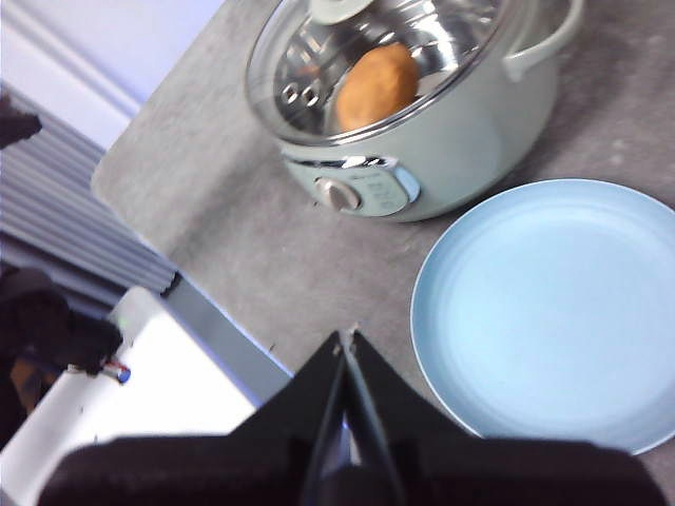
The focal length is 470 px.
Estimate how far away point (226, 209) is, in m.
0.586
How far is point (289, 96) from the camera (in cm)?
42.3
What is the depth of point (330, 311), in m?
0.444
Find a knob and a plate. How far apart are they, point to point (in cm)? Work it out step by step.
Knob: pixel (339, 195), depth: about 37.8 cm
Plate: pixel (542, 313), depth: about 34.5 cm
Difference across the image: about 17.3 cm
Depth difference = 37.8 - 34.5 = 3.3 cm
Total distance = sqrt(difference across the image^2 + depth difference^2) = sqrt(17.3^2 + 3.3^2) = 17.6 cm
